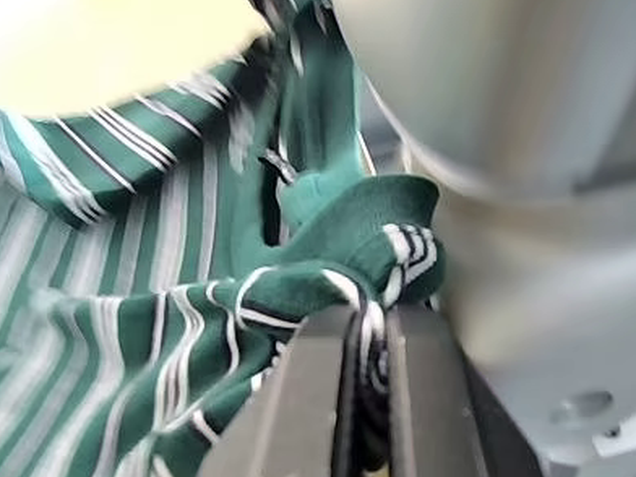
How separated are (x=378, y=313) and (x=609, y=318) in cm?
9.3

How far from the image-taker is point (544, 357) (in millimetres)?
147

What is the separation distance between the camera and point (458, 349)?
0.073 meters

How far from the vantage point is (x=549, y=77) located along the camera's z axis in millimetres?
74

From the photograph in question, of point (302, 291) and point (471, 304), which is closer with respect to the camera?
point (302, 291)

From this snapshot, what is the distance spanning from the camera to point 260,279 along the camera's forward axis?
106 mm

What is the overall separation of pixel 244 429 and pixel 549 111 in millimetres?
67

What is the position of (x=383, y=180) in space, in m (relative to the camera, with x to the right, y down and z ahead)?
(0.016, -0.014, 0.115)

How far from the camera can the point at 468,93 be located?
8.2 cm

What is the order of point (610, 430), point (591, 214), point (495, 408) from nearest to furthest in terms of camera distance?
point (495, 408) < point (591, 214) < point (610, 430)

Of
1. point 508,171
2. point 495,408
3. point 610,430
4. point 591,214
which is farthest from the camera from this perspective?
point 610,430

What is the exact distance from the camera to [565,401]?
166 mm

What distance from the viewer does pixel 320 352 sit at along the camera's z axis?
0.243 feet

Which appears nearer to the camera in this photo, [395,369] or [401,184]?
[395,369]

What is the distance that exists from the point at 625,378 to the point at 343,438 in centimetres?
14.8

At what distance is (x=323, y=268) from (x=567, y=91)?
0.053 meters

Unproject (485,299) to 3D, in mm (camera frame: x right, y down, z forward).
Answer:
(51, 19, 144)

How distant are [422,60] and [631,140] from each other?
39mm

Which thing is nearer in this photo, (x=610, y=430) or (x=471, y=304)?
(x=471, y=304)

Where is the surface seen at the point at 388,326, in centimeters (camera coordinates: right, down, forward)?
(1.2, 1.5, 8.1)

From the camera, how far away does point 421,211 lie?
11.0 centimetres

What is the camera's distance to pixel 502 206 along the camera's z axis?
0.137m
